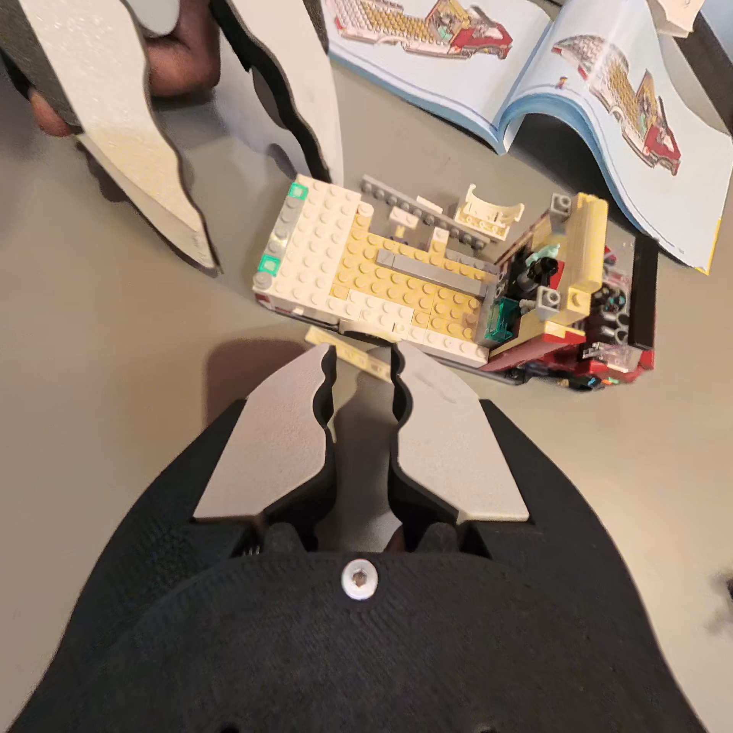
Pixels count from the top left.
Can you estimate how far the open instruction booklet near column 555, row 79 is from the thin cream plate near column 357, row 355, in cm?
~18.3 centimetres
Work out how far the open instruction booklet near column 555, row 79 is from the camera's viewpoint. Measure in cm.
~16.5 centimetres
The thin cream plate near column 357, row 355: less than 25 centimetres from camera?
yes
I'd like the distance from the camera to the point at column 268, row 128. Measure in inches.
~7.0 inches
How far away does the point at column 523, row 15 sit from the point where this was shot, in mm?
~219 millimetres
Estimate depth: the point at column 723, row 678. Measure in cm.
~15.0 centimetres
